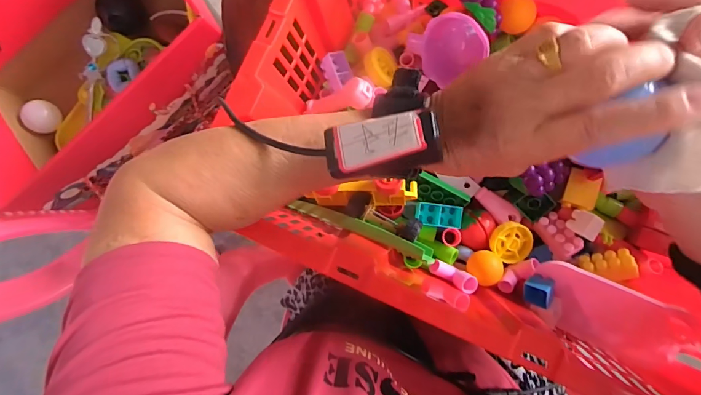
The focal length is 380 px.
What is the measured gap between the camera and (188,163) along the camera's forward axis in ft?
0.84

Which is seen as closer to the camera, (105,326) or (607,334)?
(105,326)

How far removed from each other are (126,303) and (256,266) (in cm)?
27.1

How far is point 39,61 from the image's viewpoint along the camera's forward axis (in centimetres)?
62.9

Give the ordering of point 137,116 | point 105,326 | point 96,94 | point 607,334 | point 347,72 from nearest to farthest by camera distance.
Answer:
point 105,326, point 607,334, point 347,72, point 137,116, point 96,94

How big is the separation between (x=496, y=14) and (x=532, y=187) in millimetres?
173

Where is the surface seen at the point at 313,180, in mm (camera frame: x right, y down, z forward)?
(-27, -12, 276)

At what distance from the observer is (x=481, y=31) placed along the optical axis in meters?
0.35

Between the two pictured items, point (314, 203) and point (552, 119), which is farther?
point (314, 203)

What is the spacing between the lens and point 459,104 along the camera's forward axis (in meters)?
0.24

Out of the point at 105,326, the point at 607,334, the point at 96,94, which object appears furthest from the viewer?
the point at 96,94

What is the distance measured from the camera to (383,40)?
0.46 metres

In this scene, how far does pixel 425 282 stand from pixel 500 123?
219mm

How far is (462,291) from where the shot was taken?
1.266 ft

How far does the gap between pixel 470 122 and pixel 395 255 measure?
0.675ft

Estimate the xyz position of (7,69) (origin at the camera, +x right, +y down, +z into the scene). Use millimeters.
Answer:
(-548, -204, 605)

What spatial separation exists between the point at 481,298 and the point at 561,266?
0.270ft

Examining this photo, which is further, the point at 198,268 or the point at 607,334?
the point at 607,334

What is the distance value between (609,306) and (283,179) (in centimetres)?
32.3

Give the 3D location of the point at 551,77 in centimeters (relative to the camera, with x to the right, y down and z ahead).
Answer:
(10.7, -6.4, 20.0)

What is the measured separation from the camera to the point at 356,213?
39.3 centimetres

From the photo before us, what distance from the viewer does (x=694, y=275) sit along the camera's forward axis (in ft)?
0.81

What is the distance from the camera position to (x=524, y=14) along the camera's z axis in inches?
14.84
